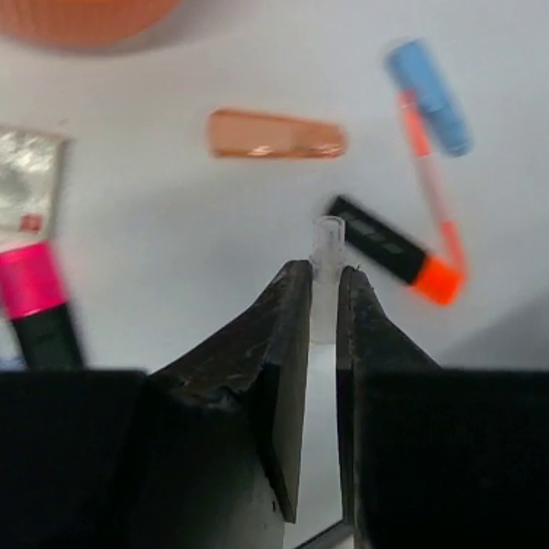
Quick one: is the marker at [421, 269] under 0.052 m wide?
[A] Yes
[B] No
[A]
What is the longest measurement of the blue cap at [411, 64]?
[A] 0.085 m
[B] 0.049 m
[A]
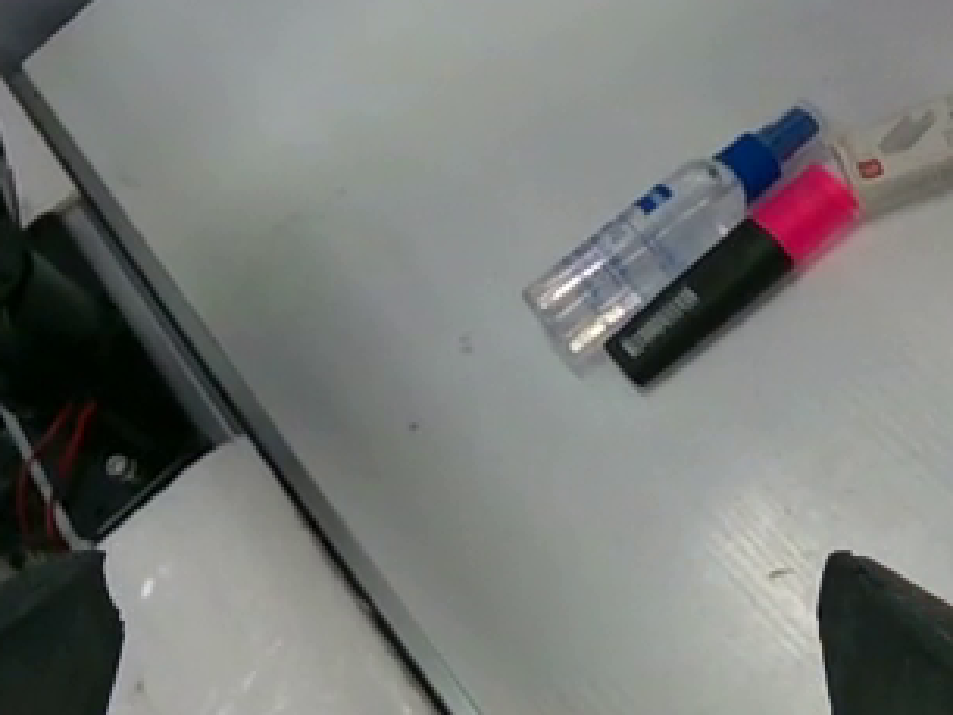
Quick one: is the bottle at [613, 276] under 0.05 m wide?
[A] No
[B] Yes
[B]
What is the longest measurement of the bottle at [613, 276]?
[A] 0.128 m
[B] 0.275 m
[A]
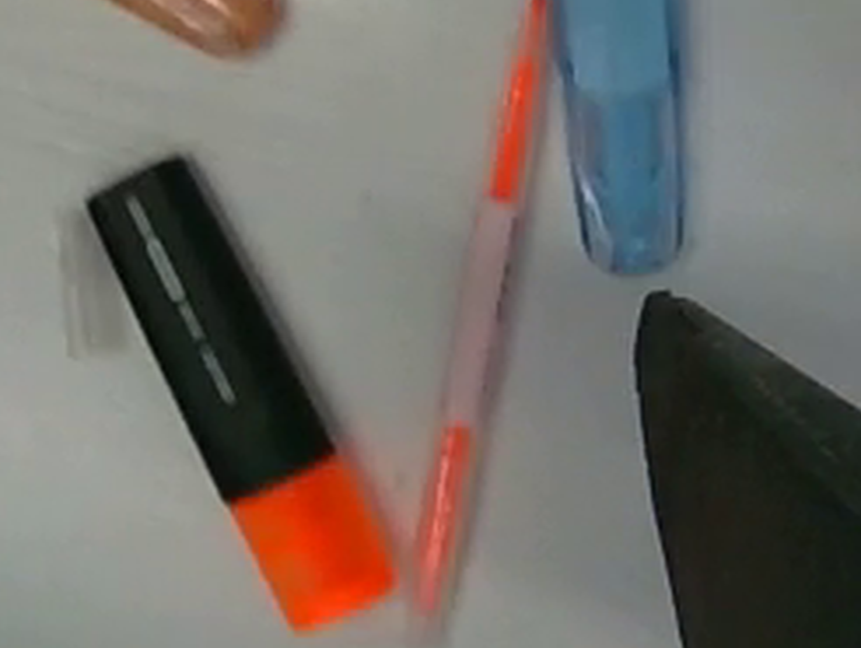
Quick one: is the orange-black highlighter at [295, 495] under 0.013 m wide?
[A] Yes
[B] No
[B]
What is the longest measurement of the orange-black highlighter at [295, 495]?
[A] 0.103 m
[B] 0.189 m
[A]
